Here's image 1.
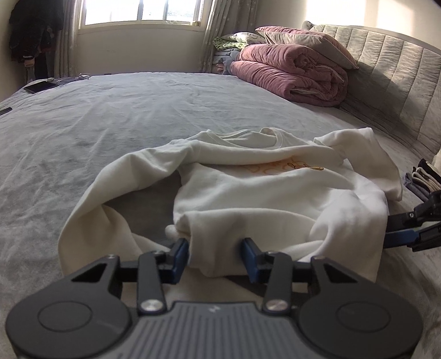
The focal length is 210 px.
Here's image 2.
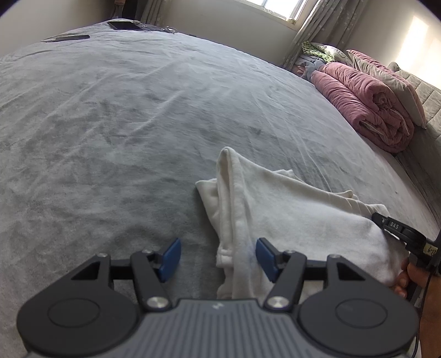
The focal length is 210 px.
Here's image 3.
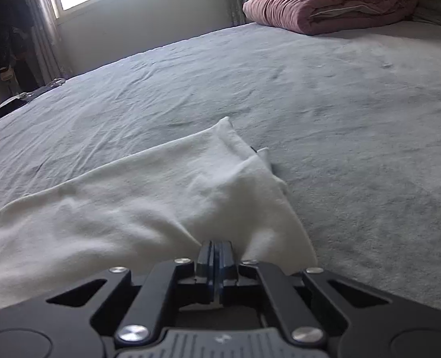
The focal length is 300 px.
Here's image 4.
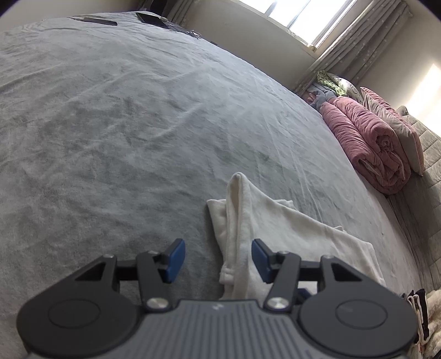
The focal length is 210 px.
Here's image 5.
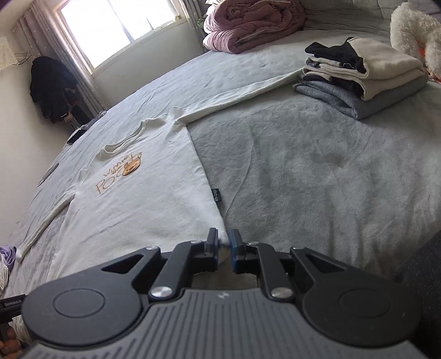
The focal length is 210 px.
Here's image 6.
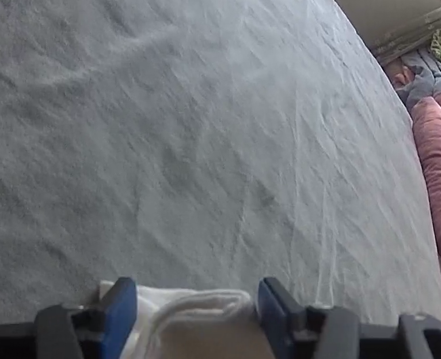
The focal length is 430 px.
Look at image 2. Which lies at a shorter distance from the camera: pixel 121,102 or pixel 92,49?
pixel 121,102
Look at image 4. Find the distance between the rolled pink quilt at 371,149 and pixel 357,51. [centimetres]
177.8
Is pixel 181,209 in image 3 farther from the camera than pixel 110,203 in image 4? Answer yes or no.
yes
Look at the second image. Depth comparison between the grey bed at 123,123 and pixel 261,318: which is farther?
grey bed at 123,123
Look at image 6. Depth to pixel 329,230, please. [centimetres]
43.9
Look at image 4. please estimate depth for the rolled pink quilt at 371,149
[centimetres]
83.0
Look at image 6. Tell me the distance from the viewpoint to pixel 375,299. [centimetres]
46.6
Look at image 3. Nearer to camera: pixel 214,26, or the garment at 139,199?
garment at 139,199
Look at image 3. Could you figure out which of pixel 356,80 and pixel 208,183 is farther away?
pixel 356,80
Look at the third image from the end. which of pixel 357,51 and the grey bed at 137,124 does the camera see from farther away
pixel 357,51
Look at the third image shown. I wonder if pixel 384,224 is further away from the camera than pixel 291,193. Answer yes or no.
no
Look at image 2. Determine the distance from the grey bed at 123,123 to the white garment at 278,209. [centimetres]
21.3
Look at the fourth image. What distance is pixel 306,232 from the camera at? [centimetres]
26.5
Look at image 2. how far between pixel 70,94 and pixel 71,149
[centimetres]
15.7
